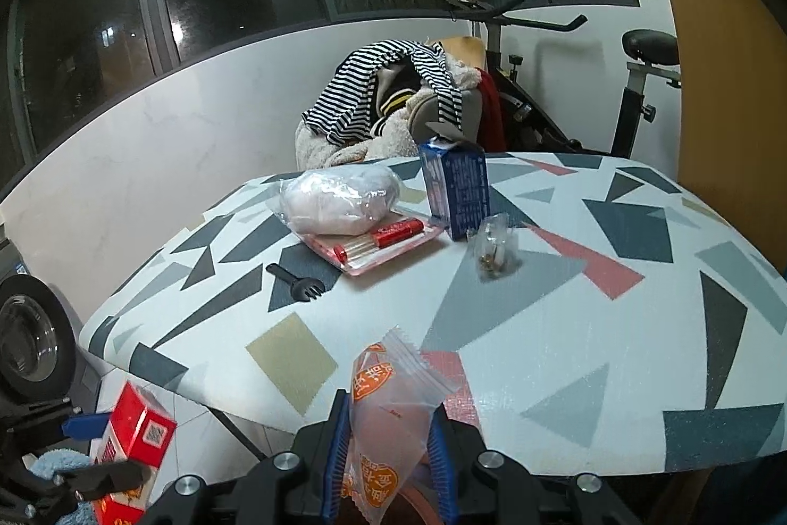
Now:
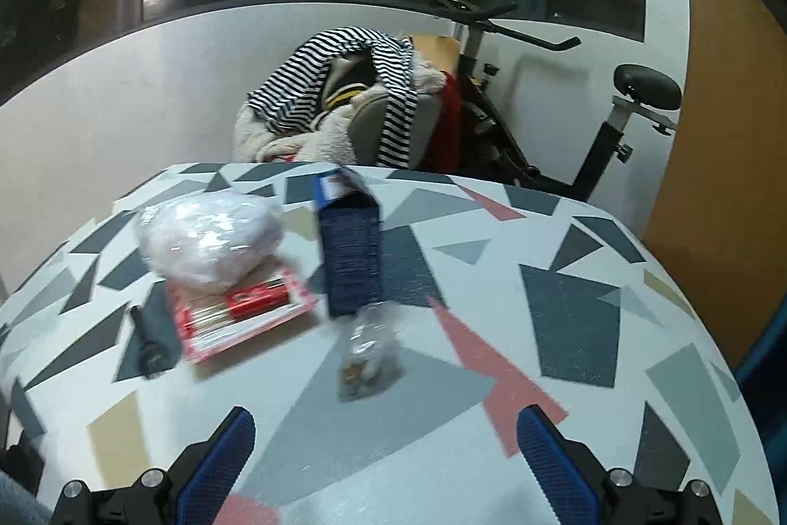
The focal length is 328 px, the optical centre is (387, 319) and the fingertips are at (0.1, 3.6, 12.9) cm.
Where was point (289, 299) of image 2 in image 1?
[422, 229]
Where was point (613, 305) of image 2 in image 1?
[660, 218]
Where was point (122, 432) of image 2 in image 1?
[289, 340]
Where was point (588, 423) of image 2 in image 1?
[661, 281]
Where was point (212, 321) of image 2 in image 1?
[363, 249]
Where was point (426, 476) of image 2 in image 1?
[559, 315]
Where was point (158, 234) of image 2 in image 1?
[299, 195]
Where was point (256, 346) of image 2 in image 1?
[401, 264]
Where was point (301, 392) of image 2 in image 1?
[450, 282]
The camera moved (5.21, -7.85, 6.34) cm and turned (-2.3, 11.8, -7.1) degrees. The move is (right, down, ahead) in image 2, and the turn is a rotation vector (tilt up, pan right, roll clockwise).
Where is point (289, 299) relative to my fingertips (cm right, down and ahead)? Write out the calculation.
Same point in image 1: (422, 229)
Lens distortion: small
Corrected for the turn = (422, 229) rotated by (2.3, -11.8, 7.1) degrees = (366, 216)
Shift in y = 216 - 299 = -83 px
Pixels from centre = 216 - 319 = -103 px
Depth = (focal length × move down - pixels from centre × move ahead) / shift = (328 × (-7.85) - (-103) × 6.34) / (-83) = (-2574.8 - (-653.02)) / (-83) = -1921.78 / (-83) = 23.2 cm
Right of the camera ≈ -7.1 cm
Down from the camera ≈ -1.4 cm
Offset = (right, down, depth) - fingertips = (-7.1, -1.4, 23.2) - (0.1, 3.6, 12.9) = (-7.2, -5.0, 10.3) cm
Between the fingers? no
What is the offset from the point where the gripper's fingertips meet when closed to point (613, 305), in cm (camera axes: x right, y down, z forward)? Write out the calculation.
Same point in image 1: (660, 218)
Lens distortion: too large to triangulate
Estimated depth ≈ 25.6 cm
Right of the camera ≈ 21.4 cm
Down from the camera ≈ -1.3 cm
Offset = (right, down, depth) - fingertips = (21.4, -1.3, 25.6) - (0.1, 3.6, 12.9) = (21.3, -4.9, 12.7) cm
Between the fingers? no
